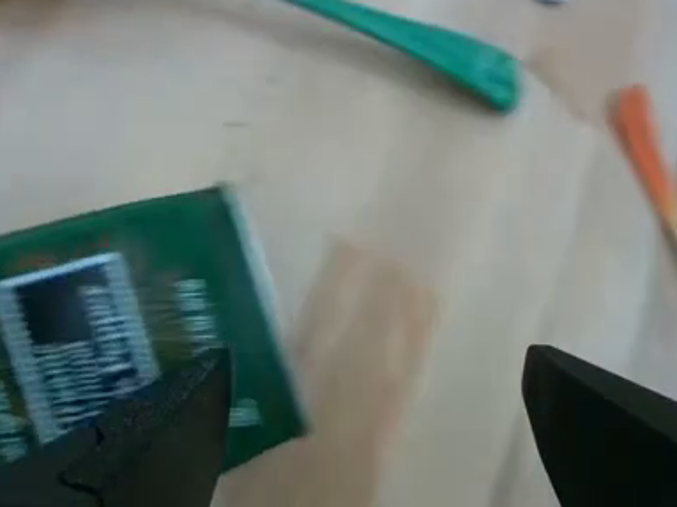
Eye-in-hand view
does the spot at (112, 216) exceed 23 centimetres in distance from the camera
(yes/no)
No.
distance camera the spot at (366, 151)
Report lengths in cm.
About 17.2 centimetres.
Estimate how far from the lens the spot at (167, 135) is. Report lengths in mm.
Its depth is about 144 millimetres.
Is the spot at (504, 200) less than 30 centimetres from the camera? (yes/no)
Yes.
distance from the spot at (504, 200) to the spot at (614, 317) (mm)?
Roughly 68 millimetres.
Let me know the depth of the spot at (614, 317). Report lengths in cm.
The camera is 21.9 centimetres from the spot at (614, 317).
